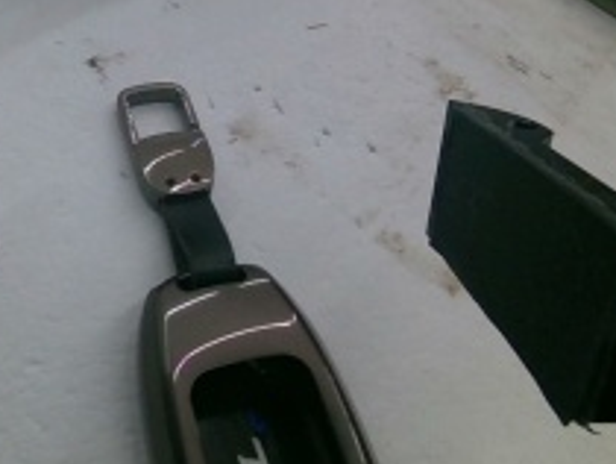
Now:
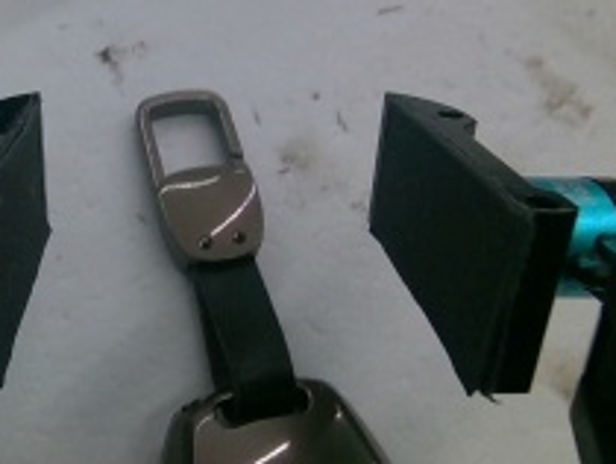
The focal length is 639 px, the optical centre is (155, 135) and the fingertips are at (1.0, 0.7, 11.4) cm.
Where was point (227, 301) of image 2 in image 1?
[187, 219]
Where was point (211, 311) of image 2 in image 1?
[175, 228]
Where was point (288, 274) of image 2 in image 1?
[237, 210]
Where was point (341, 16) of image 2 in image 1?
[278, 31]
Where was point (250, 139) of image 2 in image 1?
[207, 118]
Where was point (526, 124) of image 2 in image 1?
[423, 105]
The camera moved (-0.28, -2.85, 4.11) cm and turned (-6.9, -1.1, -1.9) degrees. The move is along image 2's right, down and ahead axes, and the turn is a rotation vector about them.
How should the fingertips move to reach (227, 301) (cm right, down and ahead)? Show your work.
In image 1: (187, 219)
Lens distortion: small
Without the rotation = (187, 219) rotated by (6.9, 1.1, 1.9) degrees = (197, 143)
Disparity in y = 143 − 301 = -158 px
Pixels from centre = 143 − 135 = 8 px
Depth = (focal length × move down − pixels from centre × move ahead) ÷ disparity = (639 × (-2.85) − 8 × 4.11) ÷ (-158) = (-1821.15 − 32.88) ÷ (-158) = -1854.03 ÷ (-158) = 11.7 cm
Right of the camera = (x − centre x) × depth ÷ focal length = (227 − 155) × 11.7 ÷ 639 = 1.3 cm
Down from the camera = (y − centre y) × depth ÷ focal length = (301 − 135) × 11.7 ÷ 639 = 3.0 cm
Offset = (right, down, depth) − fingertips = (1.3, 3.0, 11.7) − (1.0, 0.7, 11.4) = (0.3, 2.3, 0.3) cm
Would closing now pinch that exact spot? no
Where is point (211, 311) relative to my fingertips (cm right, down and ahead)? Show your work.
In image 1: (175, 228)
Lens distortion: small
Without the rotation = (175, 228) rotated by (6.9, 1.1, 1.9) degrees = (185, 151)
Disparity in y = 151 − 311 = -160 px
Pixels from centre = 151 − 135 = 16 px
Depth = (focal length × move down − pixels from centre × move ahead) ÷ disparity = (639 × (-2.85) − 16 × 4.11) ÷ (-160) = (-1821.15 − 65.76) ÷ (-160) = -1886.91 ÷ (-160) = 11.8 cm
Right of the camera = (x − centre x) × depth ÷ focal length = (211 − 155) × 11.8 ÷ 639 = 1.0 cm
Down from the camera = (y − centre y) × depth ÷ focal length = (311 − 135) × 11.8 ÷ 639 = 3.3 cm
Offset = (right, down, depth) − fingertips = (1.0, 3.3, 11.8) − (1.0, 0.7, 11.4) = (0.0, 2.6, 0.4) cm
Would closing now pinch that exact spot? no
